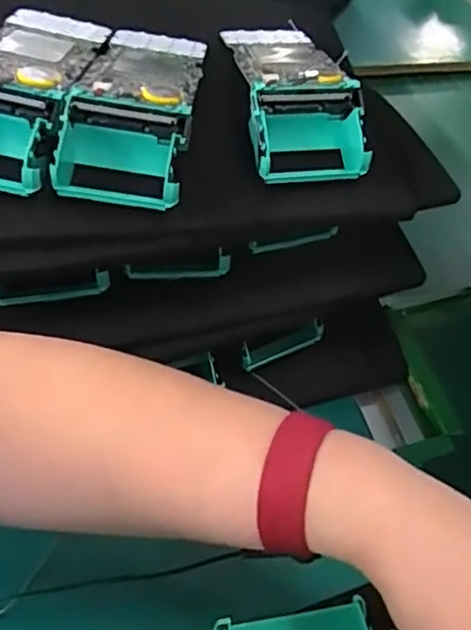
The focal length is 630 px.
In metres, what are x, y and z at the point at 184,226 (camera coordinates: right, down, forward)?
(-0.030, -0.053, 0.376)

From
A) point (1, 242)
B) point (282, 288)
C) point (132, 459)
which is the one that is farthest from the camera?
point (282, 288)

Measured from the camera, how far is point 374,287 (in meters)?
0.462

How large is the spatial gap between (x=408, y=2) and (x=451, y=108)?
0.351 meters

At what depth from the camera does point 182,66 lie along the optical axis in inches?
16.61

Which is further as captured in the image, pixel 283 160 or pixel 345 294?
pixel 345 294

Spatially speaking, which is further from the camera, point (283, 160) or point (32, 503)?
point (283, 160)

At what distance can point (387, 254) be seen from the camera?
18.06 inches

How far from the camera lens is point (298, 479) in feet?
0.824

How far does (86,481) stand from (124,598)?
168 mm

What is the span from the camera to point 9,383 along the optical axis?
0.935 feet

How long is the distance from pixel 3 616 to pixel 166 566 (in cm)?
9.6

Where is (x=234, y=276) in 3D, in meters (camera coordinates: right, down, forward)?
(0.000, -0.027, 0.437)

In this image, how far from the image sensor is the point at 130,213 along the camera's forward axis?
14.58 inches

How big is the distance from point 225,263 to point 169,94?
0.378ft

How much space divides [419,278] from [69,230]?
25.2 cm

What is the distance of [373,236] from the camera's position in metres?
0.457

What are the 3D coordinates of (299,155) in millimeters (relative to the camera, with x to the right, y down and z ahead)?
(42, -106, 407)

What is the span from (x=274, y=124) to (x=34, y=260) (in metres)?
0.166

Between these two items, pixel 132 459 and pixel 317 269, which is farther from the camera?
pixel 317 269

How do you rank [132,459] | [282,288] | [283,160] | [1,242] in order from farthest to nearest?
[282,288] > [283,160] > [1,242] > [132,459]

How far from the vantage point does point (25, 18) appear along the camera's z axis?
0.446 metres

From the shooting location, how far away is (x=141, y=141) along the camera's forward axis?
376 mm
